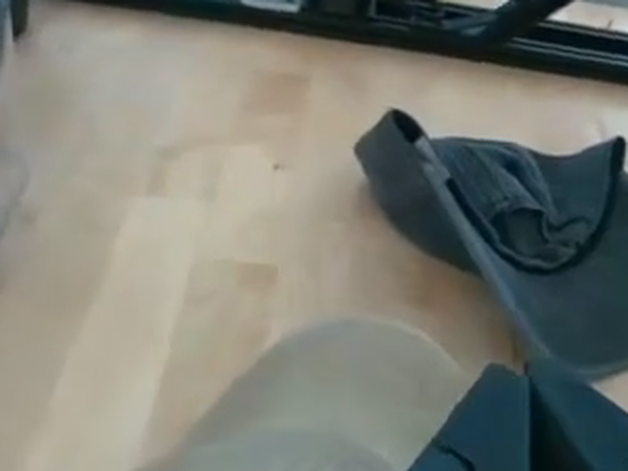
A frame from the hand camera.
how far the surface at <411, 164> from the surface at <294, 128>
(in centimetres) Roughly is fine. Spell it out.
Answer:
fourteen centimetres
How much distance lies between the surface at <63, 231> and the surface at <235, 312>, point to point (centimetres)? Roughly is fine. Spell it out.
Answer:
twelve centimetres
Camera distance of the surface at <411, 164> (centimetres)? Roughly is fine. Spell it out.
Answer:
forty centimetres
